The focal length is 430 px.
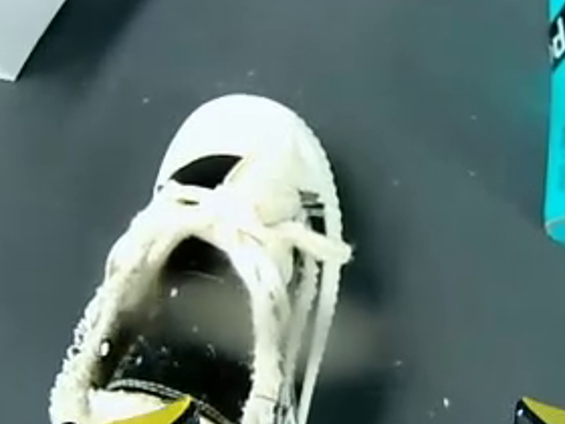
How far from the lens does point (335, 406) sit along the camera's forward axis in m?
0.21

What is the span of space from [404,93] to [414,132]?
28mm

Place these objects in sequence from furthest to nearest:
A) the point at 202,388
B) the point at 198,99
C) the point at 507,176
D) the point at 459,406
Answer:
the point at 198,99
the point at 507,176
the point at 459,406
the point at 202,388

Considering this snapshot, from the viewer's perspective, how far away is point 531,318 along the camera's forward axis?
0.22 metres

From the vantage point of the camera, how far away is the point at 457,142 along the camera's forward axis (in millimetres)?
249

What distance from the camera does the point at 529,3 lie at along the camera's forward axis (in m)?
0.28

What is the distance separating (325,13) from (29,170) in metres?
0.23

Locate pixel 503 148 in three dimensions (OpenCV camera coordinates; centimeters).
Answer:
(13.9, -4.4, 24.7)

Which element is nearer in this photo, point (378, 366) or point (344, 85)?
point (378, 366)

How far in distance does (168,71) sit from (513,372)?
0.954ft

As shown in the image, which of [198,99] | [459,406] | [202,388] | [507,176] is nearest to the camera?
[202,388]

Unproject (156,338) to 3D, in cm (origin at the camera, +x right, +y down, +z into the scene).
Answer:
(-4.8, 4.5, 14.9)

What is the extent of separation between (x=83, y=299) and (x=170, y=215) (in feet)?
0.39

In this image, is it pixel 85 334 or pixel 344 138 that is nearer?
pixel 85 334

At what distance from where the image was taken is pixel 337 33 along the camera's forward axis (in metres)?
0.27

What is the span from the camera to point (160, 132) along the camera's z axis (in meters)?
0.26

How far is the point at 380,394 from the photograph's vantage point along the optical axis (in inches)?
8.40

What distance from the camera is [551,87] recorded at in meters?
0.26

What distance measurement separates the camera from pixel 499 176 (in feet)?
0.79

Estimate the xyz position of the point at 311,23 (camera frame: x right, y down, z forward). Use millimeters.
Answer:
(16, -131, 277)

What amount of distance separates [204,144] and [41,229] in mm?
138

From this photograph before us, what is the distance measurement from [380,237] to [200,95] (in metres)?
0.14

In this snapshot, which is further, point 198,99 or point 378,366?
point 198,99
